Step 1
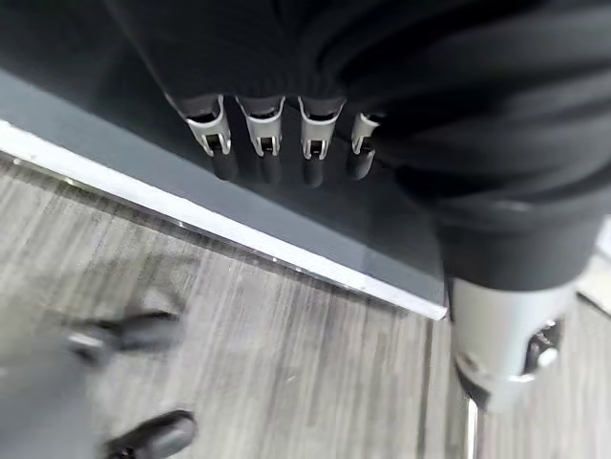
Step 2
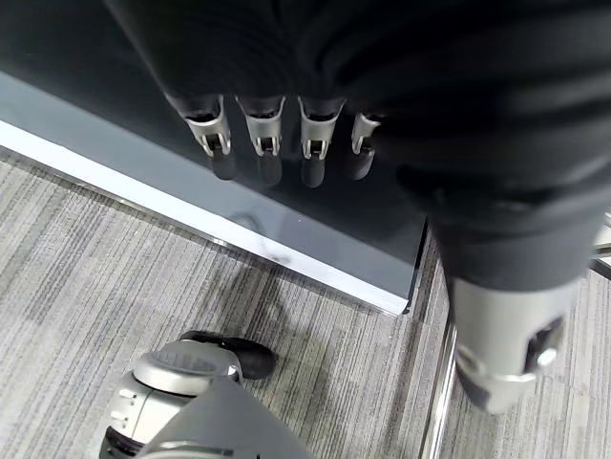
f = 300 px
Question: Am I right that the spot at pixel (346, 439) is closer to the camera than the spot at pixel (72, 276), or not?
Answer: no

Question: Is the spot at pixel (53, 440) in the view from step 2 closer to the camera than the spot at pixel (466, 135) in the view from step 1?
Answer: no

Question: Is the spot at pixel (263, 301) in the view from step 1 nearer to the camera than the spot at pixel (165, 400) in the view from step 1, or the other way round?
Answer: the spot at pixel (165, 400) in the view from step 1

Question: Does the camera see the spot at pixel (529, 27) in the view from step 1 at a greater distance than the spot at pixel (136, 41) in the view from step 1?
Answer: no

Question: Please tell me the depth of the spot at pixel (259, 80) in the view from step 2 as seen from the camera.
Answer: 77 mm

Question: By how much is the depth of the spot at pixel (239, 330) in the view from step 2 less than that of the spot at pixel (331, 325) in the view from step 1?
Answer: 145 mm

